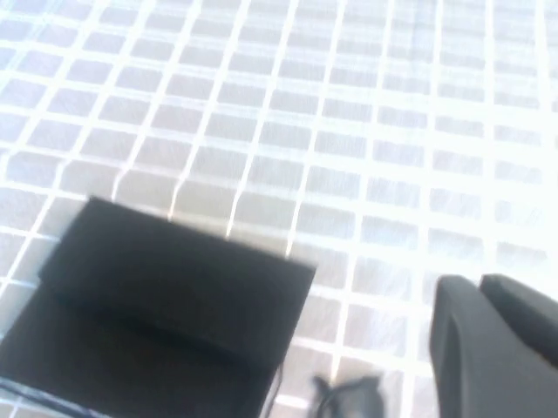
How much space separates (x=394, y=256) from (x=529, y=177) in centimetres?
14.3

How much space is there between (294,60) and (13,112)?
0.868ft

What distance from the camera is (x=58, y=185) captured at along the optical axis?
0.437 m

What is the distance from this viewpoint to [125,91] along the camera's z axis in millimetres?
498

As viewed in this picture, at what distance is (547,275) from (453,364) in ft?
1.108

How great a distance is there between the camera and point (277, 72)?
51.2cm

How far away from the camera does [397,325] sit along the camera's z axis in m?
0.374

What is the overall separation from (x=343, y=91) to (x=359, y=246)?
0.554ft

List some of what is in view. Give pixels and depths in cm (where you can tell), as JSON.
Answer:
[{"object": "case", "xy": [166, 305], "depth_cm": 33.7}, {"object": "glasses", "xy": [349, 396]}]

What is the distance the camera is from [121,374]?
1.037 ft

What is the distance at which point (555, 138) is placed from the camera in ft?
1.533

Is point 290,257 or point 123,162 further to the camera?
point 123,162

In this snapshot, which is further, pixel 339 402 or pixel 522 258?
pixel 522 258

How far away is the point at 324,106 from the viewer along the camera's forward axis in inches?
19.20

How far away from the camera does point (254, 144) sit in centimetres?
46.3

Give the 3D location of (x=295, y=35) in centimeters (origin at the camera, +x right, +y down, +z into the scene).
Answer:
(1.8, -18.9, 54.1)

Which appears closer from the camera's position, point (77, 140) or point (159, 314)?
point (159, 314)

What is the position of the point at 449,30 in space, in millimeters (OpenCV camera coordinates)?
(175, -193, 542)
